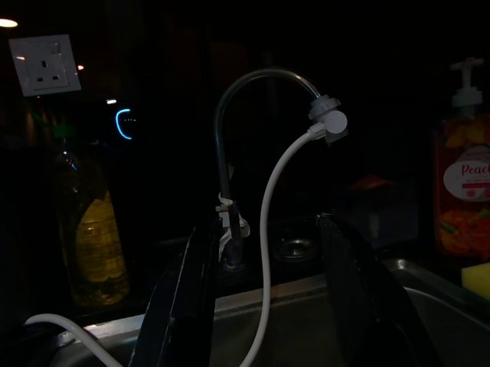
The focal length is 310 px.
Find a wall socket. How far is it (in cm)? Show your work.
Position in the image: (43, 59)
Edges: (16, 68), (73, 60)
Size in the image = sqrt((73 - 16)**2 + (68 - 60)**2) = 58 px
Physical size ~ 7.9 cm
Depth = focal length * physical size / size in the image = 310 * 7.9 / 58 = 42.2 cm
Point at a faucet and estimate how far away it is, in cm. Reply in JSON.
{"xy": [233, 250], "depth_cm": 43.8}
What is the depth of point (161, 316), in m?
0.066
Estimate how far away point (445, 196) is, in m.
0.434
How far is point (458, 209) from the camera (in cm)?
42.7
